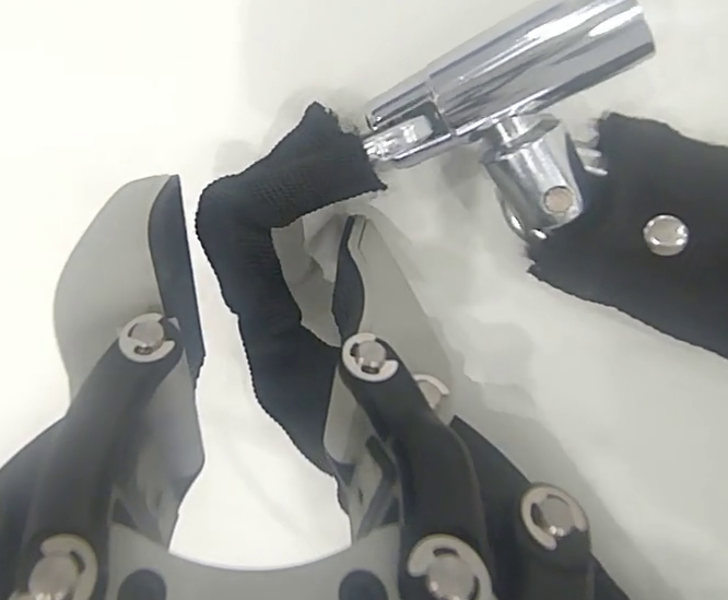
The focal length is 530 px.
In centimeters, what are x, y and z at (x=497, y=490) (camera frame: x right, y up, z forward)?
(1.9, -2.7, 8.4)

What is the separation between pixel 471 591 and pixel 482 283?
78 mm

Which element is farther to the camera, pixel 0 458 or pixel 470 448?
pixel 0 458

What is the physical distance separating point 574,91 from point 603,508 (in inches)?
4.01

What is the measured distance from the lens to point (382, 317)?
0.105 metres

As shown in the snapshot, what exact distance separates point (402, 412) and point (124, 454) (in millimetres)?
41

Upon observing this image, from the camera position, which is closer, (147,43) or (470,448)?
(470,448)

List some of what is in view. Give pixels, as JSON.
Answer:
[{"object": "chain lock", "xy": [520, 69]}]

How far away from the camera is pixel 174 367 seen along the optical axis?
81 millimetres

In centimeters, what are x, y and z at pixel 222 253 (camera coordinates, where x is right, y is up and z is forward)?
(-3.2, 1.0, 11.6)

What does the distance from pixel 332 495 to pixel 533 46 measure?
0.136 metres

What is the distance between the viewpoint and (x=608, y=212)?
10.8 cm

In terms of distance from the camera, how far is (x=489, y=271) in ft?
0.425

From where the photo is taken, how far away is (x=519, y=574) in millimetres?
74

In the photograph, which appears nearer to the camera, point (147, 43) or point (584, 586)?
point (584, 586)

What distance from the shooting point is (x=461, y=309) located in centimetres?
13.5

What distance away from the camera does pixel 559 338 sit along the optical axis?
0.132m

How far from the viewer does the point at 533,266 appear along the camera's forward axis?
11.8 centimetres
